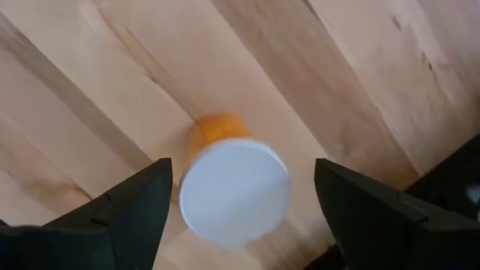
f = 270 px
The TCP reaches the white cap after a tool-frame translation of 0.2 inches to the left, 0.3 inches down and 0.3 inches back.
